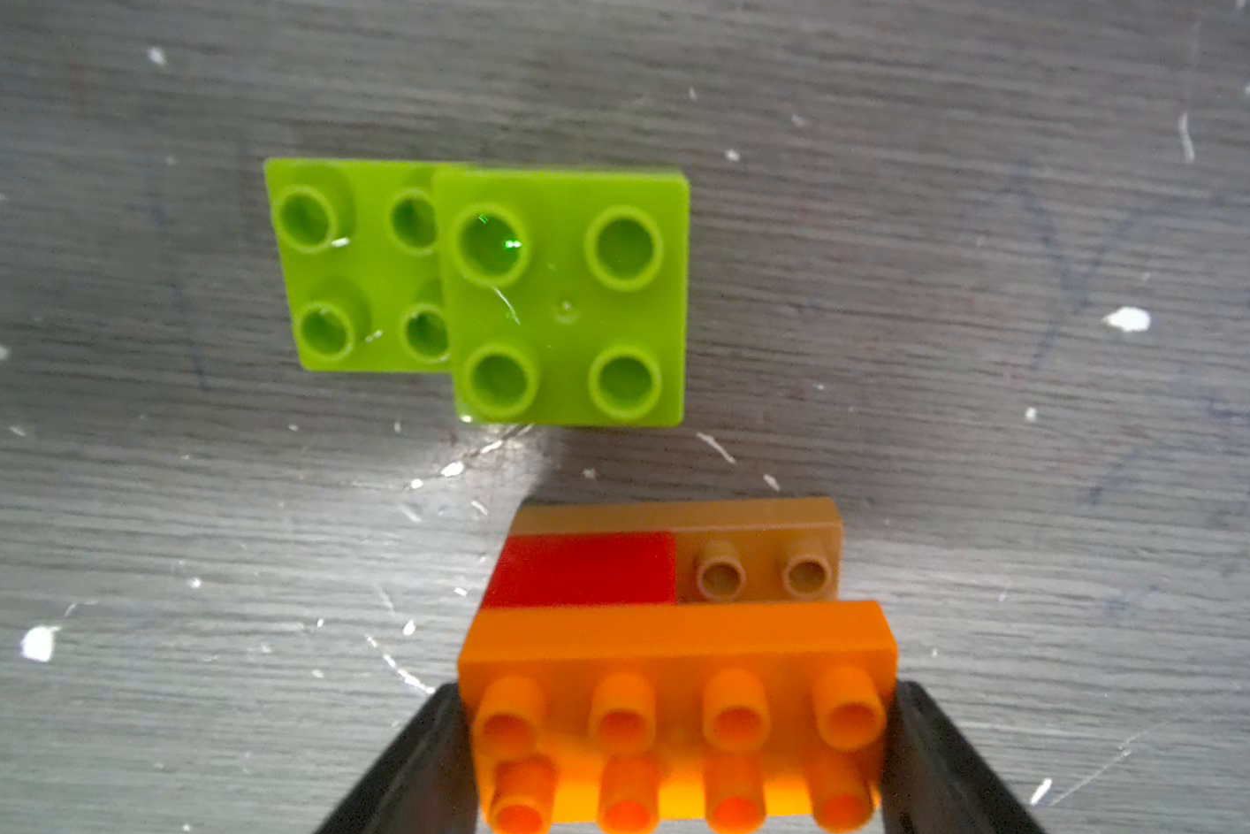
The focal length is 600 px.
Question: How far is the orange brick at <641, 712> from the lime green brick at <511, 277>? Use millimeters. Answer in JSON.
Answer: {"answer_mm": 55}

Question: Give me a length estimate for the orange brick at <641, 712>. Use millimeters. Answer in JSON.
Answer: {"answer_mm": 55}

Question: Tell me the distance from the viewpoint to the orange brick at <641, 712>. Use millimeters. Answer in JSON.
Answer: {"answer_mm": 78}

